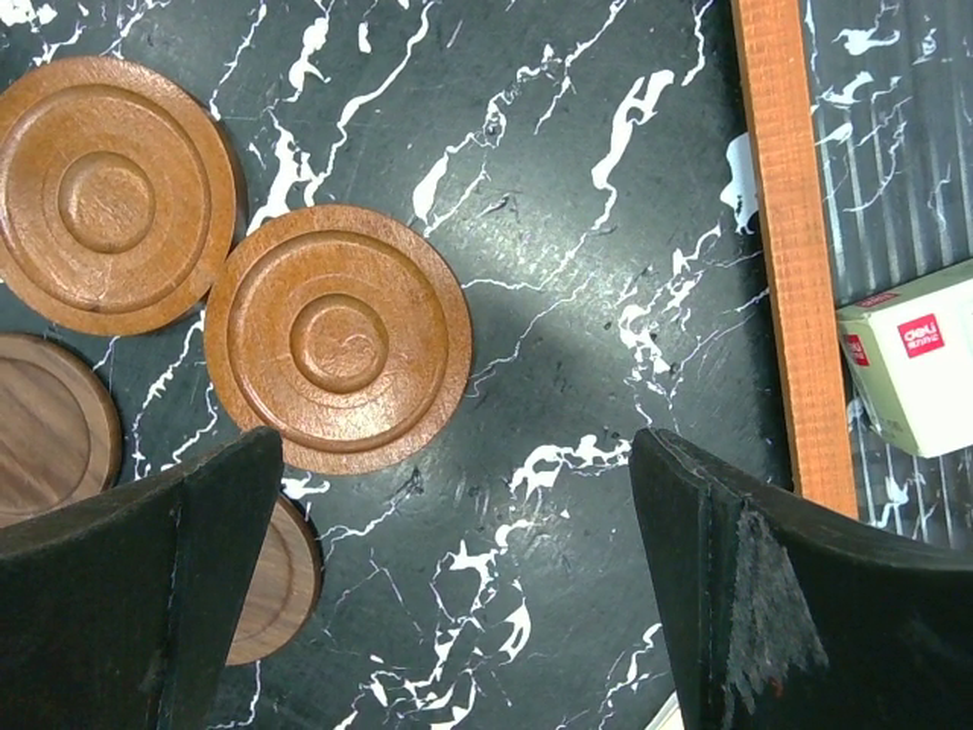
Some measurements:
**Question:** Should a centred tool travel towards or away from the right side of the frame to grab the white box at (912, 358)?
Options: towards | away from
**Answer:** towards

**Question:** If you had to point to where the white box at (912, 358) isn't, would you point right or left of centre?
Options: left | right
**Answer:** left

